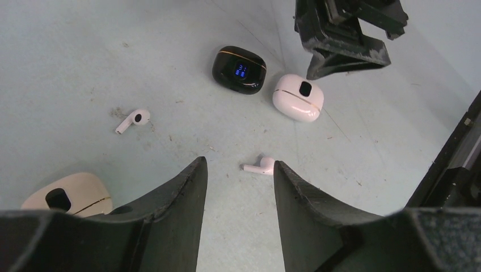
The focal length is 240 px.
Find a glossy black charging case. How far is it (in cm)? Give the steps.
Pixel: (239, 66)
Opposite edges: (215, 61), (264, 79)
Apparent size = √((264 - 215)² + (79 - 61)²) = 52 px
Real size ≈ 5.2 cm
Distance from the camera = focal length × real size / apparent size = 240 × 5.2 / 52 = 24.0 cm
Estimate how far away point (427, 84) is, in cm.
33.8
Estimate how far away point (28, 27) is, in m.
0.22
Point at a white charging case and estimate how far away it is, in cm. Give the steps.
Pixel: (298, 97)
Opposite edges: (275, 87), (321, 109)
Apparent size = √((321 - 275)² + (109 - 87)²) = 51 px
Real size ≈ 5.2 cm
Distance from the camera = focal length × real size / apparent size = 240 × 5.2 / 51 = 24.5 cm
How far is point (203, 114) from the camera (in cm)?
23.9
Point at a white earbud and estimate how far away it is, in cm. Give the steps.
Pixel: (139, 117)
Opposite edges: (118, 126), (149, 113)
Apparent size = √((149 - 118)² + (126 - 113)²) = 34 px
Real size ≈ 2.9 cm
Distance from the camera = focal length × real size / apparent size = 240 × 2.9 / 34 = 20.5 cm
